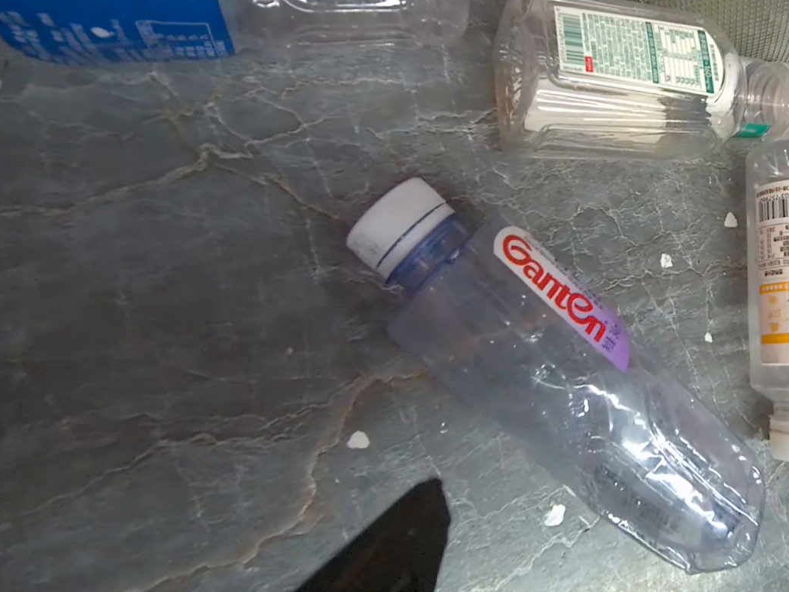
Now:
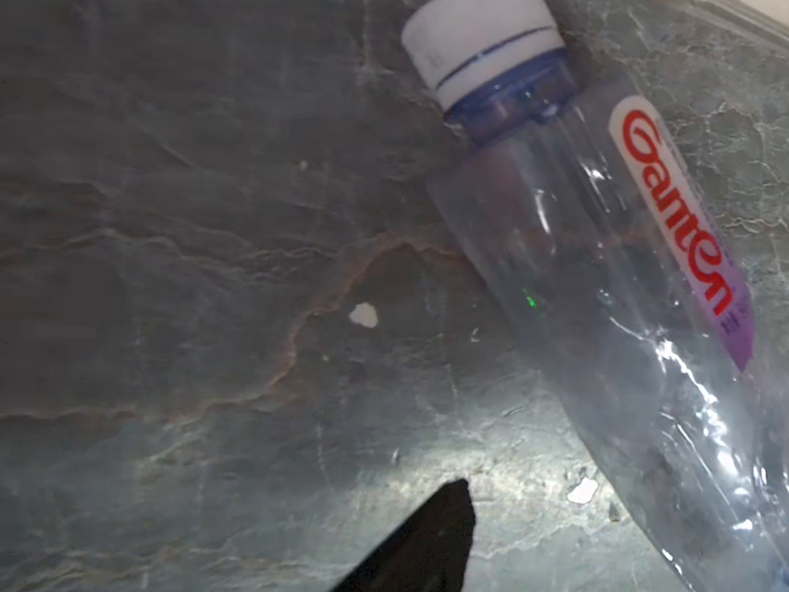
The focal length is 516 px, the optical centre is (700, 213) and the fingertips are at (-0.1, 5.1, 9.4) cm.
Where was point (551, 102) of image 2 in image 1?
[454, 249]
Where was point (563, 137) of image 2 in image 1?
[468, 268]
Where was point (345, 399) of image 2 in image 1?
[359, 505]
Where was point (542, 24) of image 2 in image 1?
[437, 203]
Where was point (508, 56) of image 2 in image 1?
[420, 231]
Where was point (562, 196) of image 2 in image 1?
[481, 307]
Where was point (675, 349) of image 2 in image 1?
[595, 389]
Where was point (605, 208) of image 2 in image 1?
[510, 305]
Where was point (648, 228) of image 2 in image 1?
[540, 306]
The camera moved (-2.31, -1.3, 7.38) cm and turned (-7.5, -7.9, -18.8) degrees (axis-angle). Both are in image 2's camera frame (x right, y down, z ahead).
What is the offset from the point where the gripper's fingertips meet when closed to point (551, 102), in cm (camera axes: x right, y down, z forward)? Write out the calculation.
In image 1: (454, 249)
Lens distortion: small, but non-square pixels can throw off triangulation
Depth ≈ 10.8 cm
Right of the camera = (x - centre x) * depth / focal length = (551 - 700) * 10.8 / 516 = -3.1 cm
Down from the camera = (y - centre y) * depth / focal length = (102 - 213) * 10.8 / 516 = -2.3 cm
Offset = (right, down, depth) - fingertips = (-3.1, -2.3, 10.8) - (-0.1, 5.1, 9.4) = (-3.0, -7.4, 1.4) cm
Between the fingers? no
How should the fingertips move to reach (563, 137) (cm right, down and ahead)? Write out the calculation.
In image 1: (468, 268)
Lens distortion: small, but non-square pixels can throw off triangulation
Depth ≈ 10.5 cm
Right of the camera = (x - centre x) * depth / focal length = (563 - 700) * 10.5 / 516 = -2.8 cm
Down from the camera = (y - centre y) * depth / focal length = (137 - 213) * 10.5 / 516 = -1.5 cm
Offset = (right, down, depth) - fingertips = (-2.8, -1.5, 10.5) - (-0.1, 5.1, 9.4) = (-2.7, -6.6, 1.1) cm
Between the fingers? no
